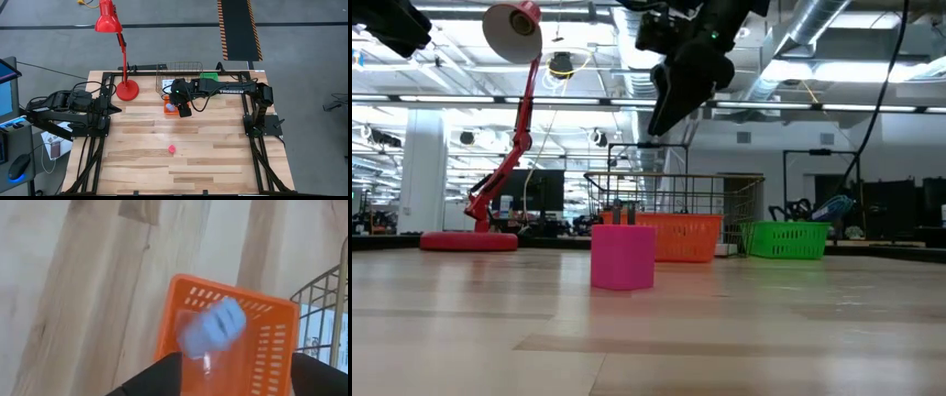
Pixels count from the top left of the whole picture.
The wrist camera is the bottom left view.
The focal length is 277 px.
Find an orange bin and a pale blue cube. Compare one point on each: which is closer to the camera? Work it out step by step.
Orange bin: at (231, 382), depth: about 27.1 cm
Pale blue cube: at (210, 326), depth: about 22.3 cm
Comparison: 22.3 < 27.1
Answer: pale blue cube
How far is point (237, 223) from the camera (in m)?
0.298
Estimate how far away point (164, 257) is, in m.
0.273
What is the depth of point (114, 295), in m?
0.257
